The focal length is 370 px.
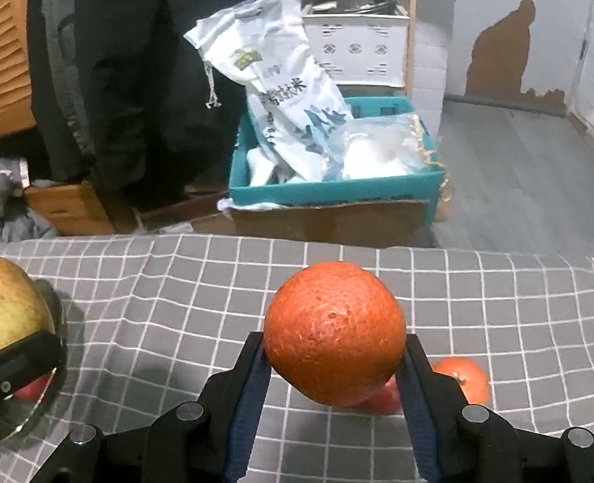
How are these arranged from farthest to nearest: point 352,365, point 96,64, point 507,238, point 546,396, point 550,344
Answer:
point 507,238 → point 96,64 → point 550,344 → point 546,396 → point 352,365

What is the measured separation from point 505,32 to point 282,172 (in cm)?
136.8

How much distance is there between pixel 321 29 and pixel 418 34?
45.7cm

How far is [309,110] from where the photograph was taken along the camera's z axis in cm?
62.0

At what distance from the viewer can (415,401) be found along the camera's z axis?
0.08 m

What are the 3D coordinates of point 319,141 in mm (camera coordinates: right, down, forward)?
(37, -172, 615)

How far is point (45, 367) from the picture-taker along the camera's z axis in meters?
0.13

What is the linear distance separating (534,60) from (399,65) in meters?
1.16

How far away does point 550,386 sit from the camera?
0.942 ft

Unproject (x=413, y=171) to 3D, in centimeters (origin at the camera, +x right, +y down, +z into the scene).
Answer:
(19.1, -11.7, 57.4)

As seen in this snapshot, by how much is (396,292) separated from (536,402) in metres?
0.20

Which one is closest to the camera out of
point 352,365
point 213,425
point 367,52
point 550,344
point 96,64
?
point 213,425

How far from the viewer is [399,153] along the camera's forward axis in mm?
588

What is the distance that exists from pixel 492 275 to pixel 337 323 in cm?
35.1

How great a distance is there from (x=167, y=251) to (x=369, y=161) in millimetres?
358

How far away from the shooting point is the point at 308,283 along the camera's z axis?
105 mm

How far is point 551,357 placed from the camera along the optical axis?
308 mm

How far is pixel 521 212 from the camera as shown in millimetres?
990

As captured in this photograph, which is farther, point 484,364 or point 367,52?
point 367,52

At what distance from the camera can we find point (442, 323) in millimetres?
365

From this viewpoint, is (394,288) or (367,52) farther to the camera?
(367,52)

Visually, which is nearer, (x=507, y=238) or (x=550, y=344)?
(x=550, y=344)

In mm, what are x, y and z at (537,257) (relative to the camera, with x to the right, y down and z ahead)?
(292, 18, 377)
